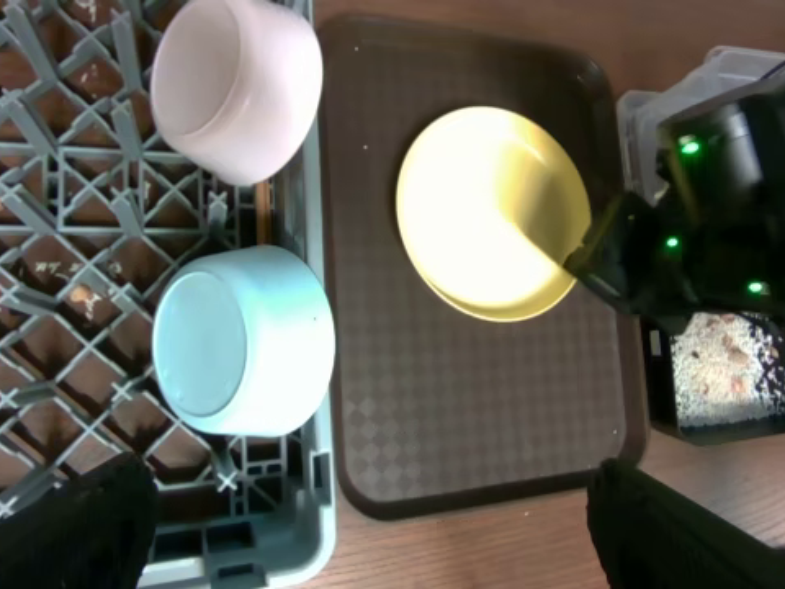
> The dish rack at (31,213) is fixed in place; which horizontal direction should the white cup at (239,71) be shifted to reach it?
left
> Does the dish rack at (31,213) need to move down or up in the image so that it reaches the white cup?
up
